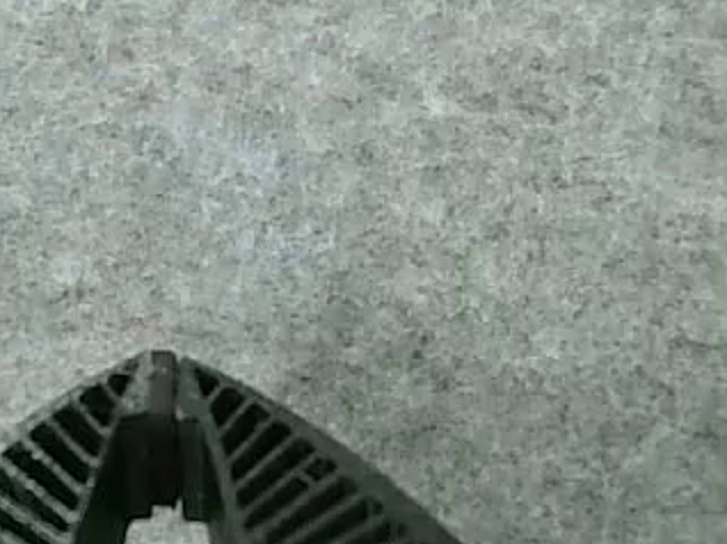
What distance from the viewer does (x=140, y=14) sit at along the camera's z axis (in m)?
0.165

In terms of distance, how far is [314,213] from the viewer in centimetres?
15.9

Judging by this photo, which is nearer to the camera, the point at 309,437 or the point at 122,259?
the point at 309,437

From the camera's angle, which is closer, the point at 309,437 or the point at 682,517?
the point at 309,437

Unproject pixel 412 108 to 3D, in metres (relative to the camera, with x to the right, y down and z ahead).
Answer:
(0.008, -0.025, 0.162)

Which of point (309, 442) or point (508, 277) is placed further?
point (508, 277)

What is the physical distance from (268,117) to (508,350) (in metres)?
0.050

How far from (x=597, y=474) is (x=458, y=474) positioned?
0.019m

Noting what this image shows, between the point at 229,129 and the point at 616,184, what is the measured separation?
2.29 inches

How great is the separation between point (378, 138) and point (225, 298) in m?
0.034

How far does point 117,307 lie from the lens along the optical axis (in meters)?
0.155

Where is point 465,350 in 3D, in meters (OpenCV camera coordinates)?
(0.014, 0.011, 0.155)

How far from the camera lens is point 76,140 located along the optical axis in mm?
160

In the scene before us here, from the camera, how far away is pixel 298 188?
159mm

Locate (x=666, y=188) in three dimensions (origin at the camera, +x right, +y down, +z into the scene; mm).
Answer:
(44, -12, 160)

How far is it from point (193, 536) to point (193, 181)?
5.2 centimetres

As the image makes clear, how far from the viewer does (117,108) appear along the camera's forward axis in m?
0.162

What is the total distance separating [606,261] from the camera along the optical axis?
15.8 cm

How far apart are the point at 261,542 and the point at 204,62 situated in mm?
90

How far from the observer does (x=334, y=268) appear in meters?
0.157

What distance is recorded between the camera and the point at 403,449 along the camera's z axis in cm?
15.2
